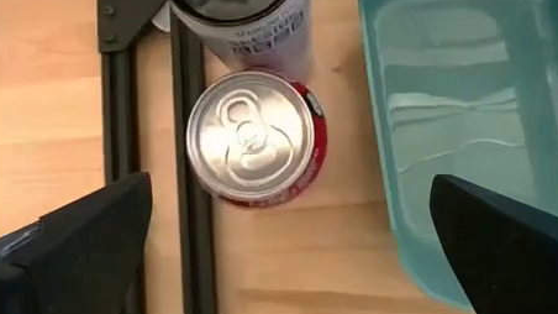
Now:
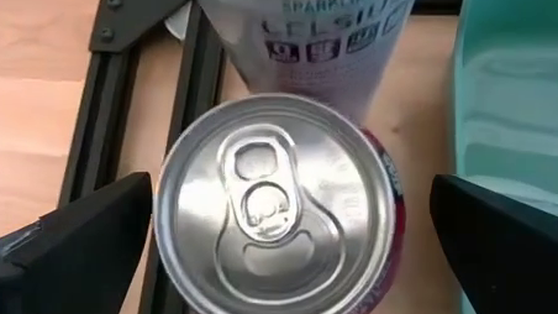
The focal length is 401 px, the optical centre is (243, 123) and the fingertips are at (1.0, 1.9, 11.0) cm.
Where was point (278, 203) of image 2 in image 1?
[254, 131]
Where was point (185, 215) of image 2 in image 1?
[205, 147]
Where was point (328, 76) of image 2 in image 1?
[271, 55]
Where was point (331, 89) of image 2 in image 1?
[274, 61]
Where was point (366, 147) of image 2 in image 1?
[295, 94]
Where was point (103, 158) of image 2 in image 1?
[128, 131]
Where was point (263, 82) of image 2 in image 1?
[235, 64]
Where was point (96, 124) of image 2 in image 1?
[119, 107]
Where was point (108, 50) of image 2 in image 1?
[113, 49]
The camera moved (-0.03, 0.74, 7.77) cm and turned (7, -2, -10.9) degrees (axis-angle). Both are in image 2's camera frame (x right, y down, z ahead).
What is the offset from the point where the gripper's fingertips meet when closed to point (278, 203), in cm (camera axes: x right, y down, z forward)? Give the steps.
Same point in image 1: (254, 131)
Lens distortion: small
With the camera's turn undone = (254, 131) rotated by (-7, 2, 10.9) degrees = (262, 183)
Disparity in y = 183 - 203 = -20 px
Pixels from centre = 183 - 123 = 60 px
Depth = (focal length · move down - pixels from centre · move ahead) / disparity = (401 · 0.74 - 60 · 7.77) / (-20) = (296.74 - 466.2) / (-20) = -169.46 / (-20) = 8.5 cm
Right of the camera = (x - centre x) · depth / focal length = (278 - 243) · 8.5 / 401 = 0.7 cm
Down from the camera = (y - centre y) · depth / focal length = (203 - 123) · 8.5 / 401 = 1.7 cm
Offset = (right, down, depth) - fingertips = (0.7, 1.7, 8.5) - (1.0, 1.9, 11.0) = (-0.3, -0.2, -2.5) cm
Would closing now pinch that exact spot? maybe
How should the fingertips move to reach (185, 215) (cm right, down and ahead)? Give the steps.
Same point in image 1: (205, 147)
Lens distortion: small
With the camera's turn undone = (205, 147) rotated by (-7, 2, 10.9) degrees = (210, 190)
Disparity in x = 210 - 185 = 25 px
Pixels from centre = 210 - 243 = -33 px
Depth = (focal length · move right - pixels from centre · move ahead) / disparity = (401 · (-0.03) - (-33) · 7.77) / 25 = (-12.03 - (-256.41)) / 25 = 244.38 / 25 = 9.8 cm
Right of the camera = (x - centre x) · depth / focal length = (185 - 243) · 9.8 / 401 = -1.4 cm
Down from the camera = (y - centre y) · depth / focal length = (215 - 123) · 9.8 / 401 = 2.2 cm
Offset = (right, down, depth) - fingertips = (-1.4, 2.2, 9.8) - (1.0, 1.9, 11.0) = (-2.4, 0.3, -1.2) cm
Would closing now pinch that exact spot? maybe
